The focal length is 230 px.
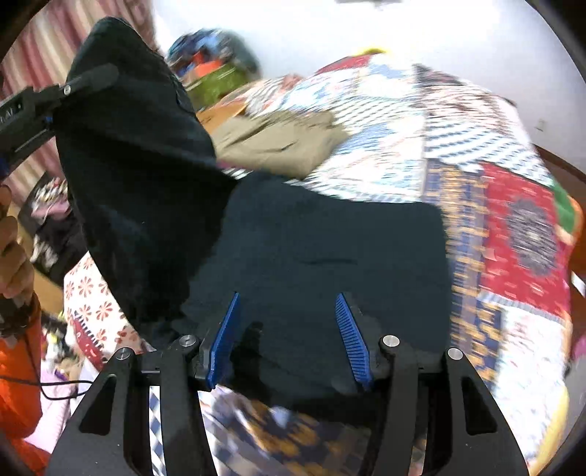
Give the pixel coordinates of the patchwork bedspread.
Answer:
(494, 220)

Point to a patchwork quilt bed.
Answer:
(513, 227)

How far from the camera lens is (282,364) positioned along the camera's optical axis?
0.128m

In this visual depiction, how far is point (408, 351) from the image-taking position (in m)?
0.065

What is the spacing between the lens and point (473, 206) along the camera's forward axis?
20.0 centimetres

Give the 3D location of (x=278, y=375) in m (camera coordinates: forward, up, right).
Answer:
(0.123, -0.082, -0.005)

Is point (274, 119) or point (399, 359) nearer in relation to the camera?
point (399, 359)

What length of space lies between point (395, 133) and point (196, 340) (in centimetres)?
36.1

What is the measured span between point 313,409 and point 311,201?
0.182 metres

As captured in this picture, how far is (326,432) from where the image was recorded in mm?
98

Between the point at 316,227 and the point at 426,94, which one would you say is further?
the point at 426,94

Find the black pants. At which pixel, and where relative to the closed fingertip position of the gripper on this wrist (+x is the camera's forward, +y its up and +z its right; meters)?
(311, 256), offset (0.060, 0.025, 0.020)

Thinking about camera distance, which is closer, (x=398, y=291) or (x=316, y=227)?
(x=398, y=291)

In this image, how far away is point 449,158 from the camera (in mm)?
238

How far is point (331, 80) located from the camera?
528 millimetres

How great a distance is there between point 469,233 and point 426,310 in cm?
12.6

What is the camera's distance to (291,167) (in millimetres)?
342

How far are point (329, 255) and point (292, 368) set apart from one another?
9.7 centimetres

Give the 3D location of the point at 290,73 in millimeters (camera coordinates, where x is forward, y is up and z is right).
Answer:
(1326, 1251, 35)

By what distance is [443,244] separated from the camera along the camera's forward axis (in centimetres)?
17.1
